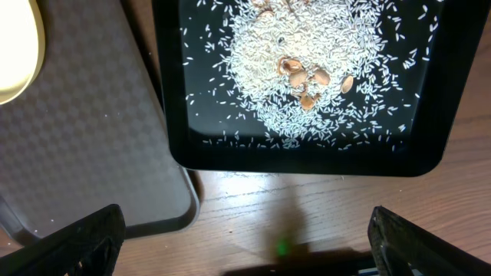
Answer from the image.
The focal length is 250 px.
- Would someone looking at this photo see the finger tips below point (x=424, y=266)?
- No.
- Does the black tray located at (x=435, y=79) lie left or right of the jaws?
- From what I can see, right.
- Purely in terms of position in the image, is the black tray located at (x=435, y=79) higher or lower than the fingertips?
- The black tray located at (x=435, y=79) is higher in the image.
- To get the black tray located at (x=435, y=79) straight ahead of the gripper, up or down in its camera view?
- It's up.
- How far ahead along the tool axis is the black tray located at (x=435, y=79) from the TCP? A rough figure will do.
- That'd be 173mm.
